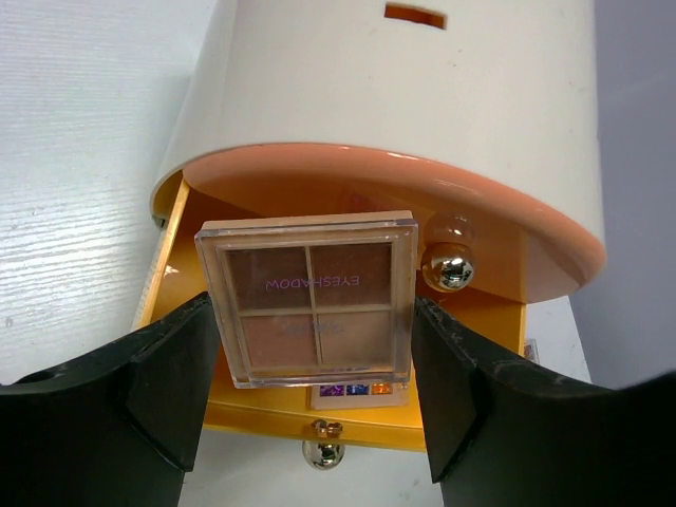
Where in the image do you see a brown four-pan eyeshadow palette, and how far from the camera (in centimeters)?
(312, 301), 13.6 centimeters

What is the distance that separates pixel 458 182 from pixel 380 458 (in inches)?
13.05

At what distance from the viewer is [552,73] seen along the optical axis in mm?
163

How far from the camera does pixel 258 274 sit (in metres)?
0.130

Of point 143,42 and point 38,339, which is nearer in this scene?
point 38,339

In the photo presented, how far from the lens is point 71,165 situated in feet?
0.963

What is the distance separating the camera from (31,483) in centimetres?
5.9

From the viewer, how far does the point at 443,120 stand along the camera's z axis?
13.4cm

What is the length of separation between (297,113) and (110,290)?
22.8 cm

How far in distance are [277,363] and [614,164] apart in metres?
0.583

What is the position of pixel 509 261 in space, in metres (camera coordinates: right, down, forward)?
(0.082, 0.002, 0.188)

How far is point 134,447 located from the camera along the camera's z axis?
8.2cm

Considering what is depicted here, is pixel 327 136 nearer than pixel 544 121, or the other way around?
pixel 327 136

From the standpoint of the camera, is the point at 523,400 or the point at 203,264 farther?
the point at 203,264

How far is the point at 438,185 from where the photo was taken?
0.438 ft

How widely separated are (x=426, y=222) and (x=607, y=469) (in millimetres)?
120

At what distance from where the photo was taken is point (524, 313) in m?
0.262

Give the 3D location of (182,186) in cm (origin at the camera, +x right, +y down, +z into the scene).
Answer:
(-5.9, -2.8, 16.4)
